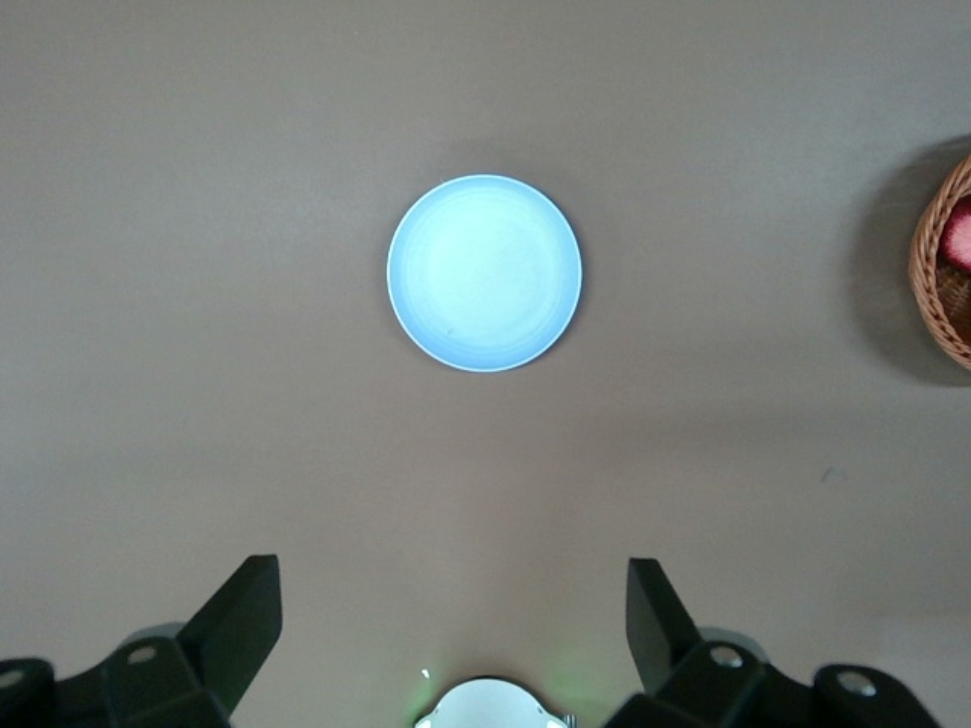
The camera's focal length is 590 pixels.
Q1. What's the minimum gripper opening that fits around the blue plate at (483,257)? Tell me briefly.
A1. 20.0 cm wide.

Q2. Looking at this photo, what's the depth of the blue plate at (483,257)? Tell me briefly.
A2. Somewhere near 61.6 cm.

